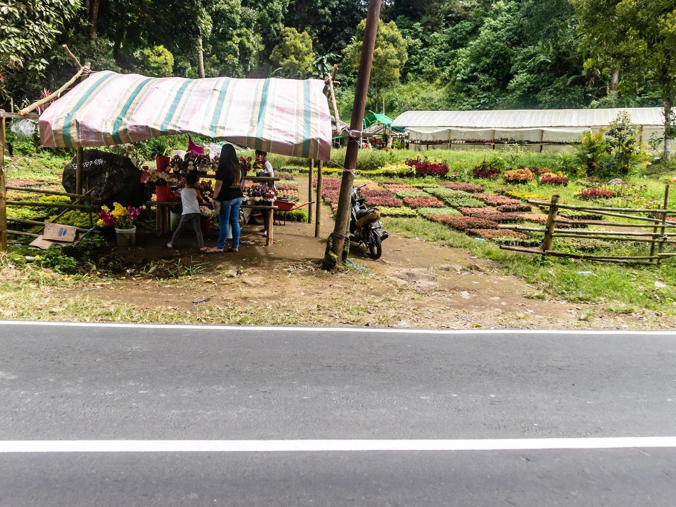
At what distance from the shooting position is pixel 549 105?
39731mm

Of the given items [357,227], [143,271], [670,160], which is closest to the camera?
[143,271]

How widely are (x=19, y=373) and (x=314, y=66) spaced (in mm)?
52508

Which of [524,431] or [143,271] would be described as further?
[143,271]

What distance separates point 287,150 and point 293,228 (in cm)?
395

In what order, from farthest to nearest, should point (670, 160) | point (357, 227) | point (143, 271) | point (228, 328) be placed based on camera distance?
1. point (670, 160)
2. point (357, 227)
3. point (143, 271)
4. point (228, 328)

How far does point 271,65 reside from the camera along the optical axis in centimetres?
5672

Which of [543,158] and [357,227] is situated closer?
[357,227]

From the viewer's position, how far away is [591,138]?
21.5 meters

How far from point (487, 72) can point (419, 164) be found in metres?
27.6

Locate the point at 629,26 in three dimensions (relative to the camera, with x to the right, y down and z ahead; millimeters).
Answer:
(11327, -8829, 20537)

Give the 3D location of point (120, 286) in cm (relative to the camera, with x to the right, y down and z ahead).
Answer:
(-318, 49, 781)

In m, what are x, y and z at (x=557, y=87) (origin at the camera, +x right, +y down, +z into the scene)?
(16.58, -12.51, 39.94)

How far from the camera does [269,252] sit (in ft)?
32.7

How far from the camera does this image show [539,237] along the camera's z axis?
12379 millimetres

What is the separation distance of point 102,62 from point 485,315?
24.8m

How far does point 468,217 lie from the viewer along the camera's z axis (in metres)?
14.3

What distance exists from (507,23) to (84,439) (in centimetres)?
5124

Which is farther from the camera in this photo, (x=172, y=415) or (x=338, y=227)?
(x=338, y=227)

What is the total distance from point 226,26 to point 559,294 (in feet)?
99.0

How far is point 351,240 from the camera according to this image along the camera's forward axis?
1062cm

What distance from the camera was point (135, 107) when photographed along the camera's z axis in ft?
28.8

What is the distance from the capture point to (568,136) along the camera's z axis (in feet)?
95.9
